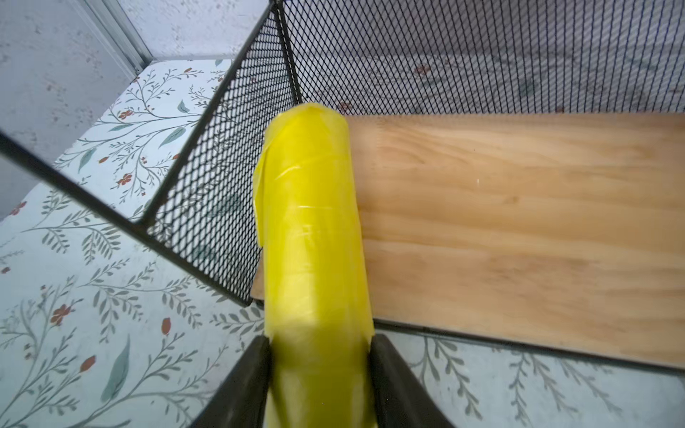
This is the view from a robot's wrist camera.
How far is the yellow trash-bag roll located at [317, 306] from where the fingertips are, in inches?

Approximately 1.0 in.

